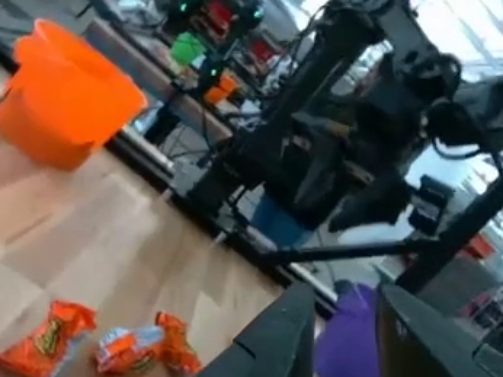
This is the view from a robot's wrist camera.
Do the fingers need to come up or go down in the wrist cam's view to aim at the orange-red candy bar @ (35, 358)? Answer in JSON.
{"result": "down"}
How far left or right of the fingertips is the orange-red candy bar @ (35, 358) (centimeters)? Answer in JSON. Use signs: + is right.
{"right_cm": -18.1}
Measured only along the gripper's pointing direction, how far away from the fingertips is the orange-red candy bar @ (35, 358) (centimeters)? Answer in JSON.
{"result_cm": 15.2}
